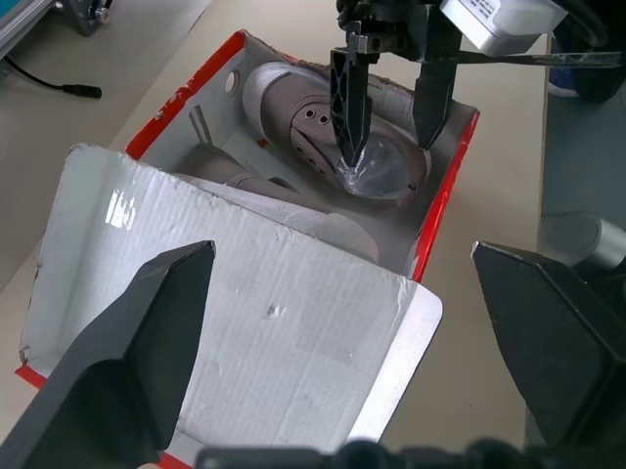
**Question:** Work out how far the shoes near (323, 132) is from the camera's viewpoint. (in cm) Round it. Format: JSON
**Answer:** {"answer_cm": 27}

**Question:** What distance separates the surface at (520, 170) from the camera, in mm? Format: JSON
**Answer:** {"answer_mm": 339}

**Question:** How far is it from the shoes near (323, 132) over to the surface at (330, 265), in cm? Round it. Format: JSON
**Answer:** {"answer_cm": 10}

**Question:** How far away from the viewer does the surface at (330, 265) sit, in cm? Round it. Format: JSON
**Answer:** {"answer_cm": 22}

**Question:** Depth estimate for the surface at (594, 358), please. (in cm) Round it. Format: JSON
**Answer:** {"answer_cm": 6}

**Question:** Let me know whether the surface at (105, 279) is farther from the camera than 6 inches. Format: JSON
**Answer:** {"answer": true}

